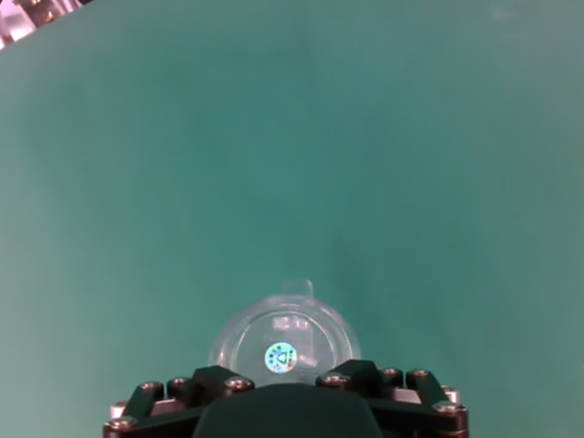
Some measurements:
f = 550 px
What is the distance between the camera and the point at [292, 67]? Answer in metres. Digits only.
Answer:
0.424
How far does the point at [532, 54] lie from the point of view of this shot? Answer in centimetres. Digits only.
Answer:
41.8
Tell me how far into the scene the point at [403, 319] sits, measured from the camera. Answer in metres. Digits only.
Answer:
0.412
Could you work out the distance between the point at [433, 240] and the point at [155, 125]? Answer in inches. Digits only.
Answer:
9.1
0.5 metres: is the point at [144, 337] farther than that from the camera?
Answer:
No
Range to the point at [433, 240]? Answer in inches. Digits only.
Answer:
16.3
